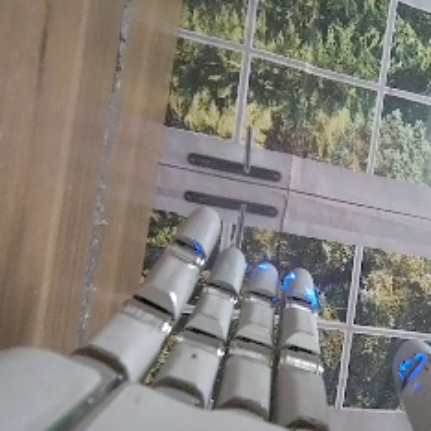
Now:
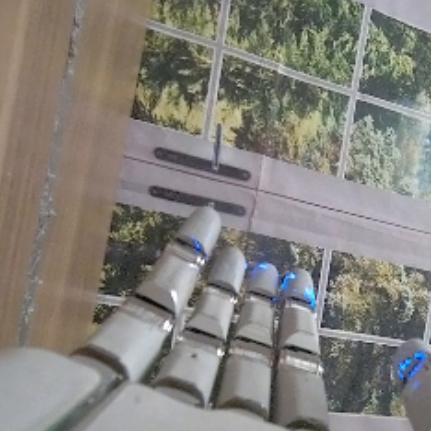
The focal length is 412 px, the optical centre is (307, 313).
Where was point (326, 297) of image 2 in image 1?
[359, 294]
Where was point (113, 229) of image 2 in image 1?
[150, 235]
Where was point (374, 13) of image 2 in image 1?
[400, 6]
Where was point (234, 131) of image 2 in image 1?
[264, 133]
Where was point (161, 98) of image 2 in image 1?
[192, 104]
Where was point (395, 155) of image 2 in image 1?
[424, 148]
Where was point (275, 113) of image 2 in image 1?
[304, 112]
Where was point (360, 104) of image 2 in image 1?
[388, 98]
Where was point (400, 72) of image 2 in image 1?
[428, 64]
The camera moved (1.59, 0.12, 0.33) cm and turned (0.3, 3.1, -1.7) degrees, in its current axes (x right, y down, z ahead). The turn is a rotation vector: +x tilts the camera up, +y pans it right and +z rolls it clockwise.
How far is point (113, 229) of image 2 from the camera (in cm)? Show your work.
Match in image 1: (150, 235)
Lens distortion: small, but non-square pixels can throw off triangulation
Depth by eye ≈ 52.4 cm
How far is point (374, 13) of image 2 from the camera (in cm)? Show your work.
Match in image 1: (400, 6)
Lens distortion: small, but non-square pixels can throw off triangulation
Depth by eye ≈ 60.2 cm
